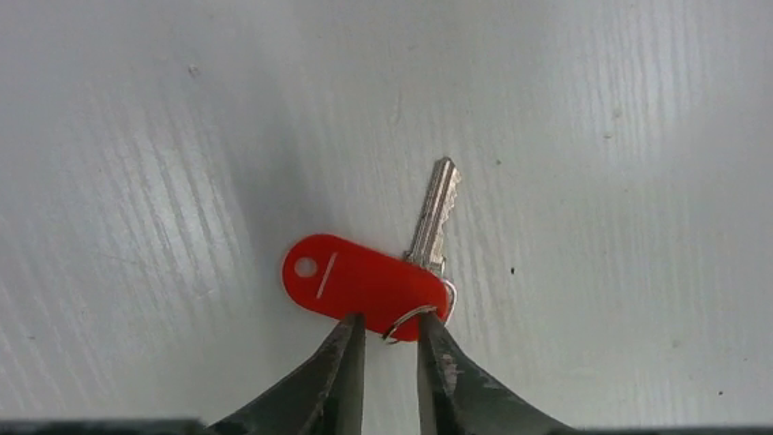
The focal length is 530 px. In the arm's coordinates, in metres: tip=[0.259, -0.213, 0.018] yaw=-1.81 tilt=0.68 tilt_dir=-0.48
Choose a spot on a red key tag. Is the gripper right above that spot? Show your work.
Red key tag: pixel (338, 277)
Where the gripper would land: (385, 318)
Gap right in the image ≈ -0.014 m
Gap up in the image ≈ 0.013 m
Image right, in the arm's axes = (cos(yaw), sin(yaw)) = (cos(-1.81), sin(-1.81)) = (-0.237, -0.972)
Image up, in the arm's axes = (-sin(yaw), cos(yaw)) = (0.972, -0.237)
Move = gap right · image right + gap up · image up = -0.014 · (-0.237, -0.972) + 0.013 · (0.972, -0.237) = (0.016, 0.011) m
Target = tip + move = (0.259, -0.213) + (0.016, 0.011) = (0.275, -0.202) m
Distance to move = √(0.016² + 0.011²) = 0.019 m
Lined up (within 0.02 m)? 0.019 < 0.02, so yes
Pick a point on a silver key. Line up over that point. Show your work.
Silver key: pixel (426, 250)
Where the gripper would land: (385, 318)
Gap right in the image ≈ 0.012 m
Gap up in the image ≈ 0.019 m
Image right, in the arm's axes = (cos(yaw), sin(yaw)) = (cos(-1.81), sin(-1.81)) = (-0.237, -0.972)
Image up, in the arm's axes = (-sin(yaw), cos(yaw)) = (0.972, -0.237)
Move = gap right · image right + gap up · image up = 0.012 · (-0.237, -0.972) + 0.019 · (0.972, -0.237) = (0.016, -0.016) m
Target = tip + move = (0.259, -0.213) + (0.016, -0.016) = (0.275, -0.229) m
Distance to move = √(0.016² + (-0.016)²) = 0.023 m
Lined up to begin with (within 0.02 m)? 0.023 ≥ 0.02, so no
